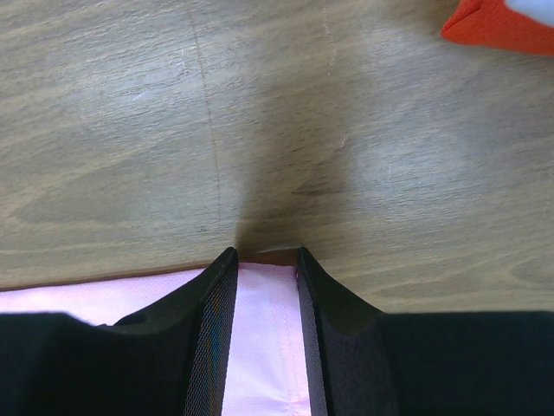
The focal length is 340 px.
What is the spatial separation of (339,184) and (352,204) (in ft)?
0.035

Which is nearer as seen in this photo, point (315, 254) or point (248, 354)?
point (315, 254)

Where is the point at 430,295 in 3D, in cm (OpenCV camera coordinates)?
(7.0, 4.0, 15.6)

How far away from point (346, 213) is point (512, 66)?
0.075 m

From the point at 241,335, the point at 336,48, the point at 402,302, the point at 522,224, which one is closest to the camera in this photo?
the point at 336,48

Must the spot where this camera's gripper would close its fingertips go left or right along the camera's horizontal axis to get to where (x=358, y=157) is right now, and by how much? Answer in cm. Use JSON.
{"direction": "right", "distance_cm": 3.6}

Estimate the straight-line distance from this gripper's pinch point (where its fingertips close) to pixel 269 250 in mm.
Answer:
5

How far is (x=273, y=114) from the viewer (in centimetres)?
12.4

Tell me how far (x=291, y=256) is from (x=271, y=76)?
0.077 m

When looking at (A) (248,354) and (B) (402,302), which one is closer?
(B) (402,302)

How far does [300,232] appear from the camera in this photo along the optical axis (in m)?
0.147

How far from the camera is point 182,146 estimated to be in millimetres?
134

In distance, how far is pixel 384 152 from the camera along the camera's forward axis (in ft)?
0.416

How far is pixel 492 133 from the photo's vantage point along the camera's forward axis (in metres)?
0.120

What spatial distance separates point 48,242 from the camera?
6.45 inches

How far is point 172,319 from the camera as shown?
7.5 centimetres

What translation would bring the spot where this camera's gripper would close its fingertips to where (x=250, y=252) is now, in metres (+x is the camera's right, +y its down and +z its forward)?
(-0.007, 0.000, 0.006)

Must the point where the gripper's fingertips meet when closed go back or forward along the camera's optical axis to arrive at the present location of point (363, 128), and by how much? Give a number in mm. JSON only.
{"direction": "back", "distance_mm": 25}

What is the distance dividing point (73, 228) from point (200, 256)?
0.062 metres

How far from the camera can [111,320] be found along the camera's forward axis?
185 mm

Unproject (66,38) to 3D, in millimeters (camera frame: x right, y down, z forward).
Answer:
(-75, -61, 119)

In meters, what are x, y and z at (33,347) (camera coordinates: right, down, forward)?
(-0.024, 0.013, 0.033)

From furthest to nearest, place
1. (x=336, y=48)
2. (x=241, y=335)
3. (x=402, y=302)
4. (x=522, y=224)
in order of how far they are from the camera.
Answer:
(x=241, y=335) → (x=402, y=302) → (x=522, y=224) → (x=336, y=48)

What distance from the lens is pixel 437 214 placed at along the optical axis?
0.137m

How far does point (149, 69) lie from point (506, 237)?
0.506 ft

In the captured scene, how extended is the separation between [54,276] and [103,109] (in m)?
0.099

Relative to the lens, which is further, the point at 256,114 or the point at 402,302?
the point at 402,302
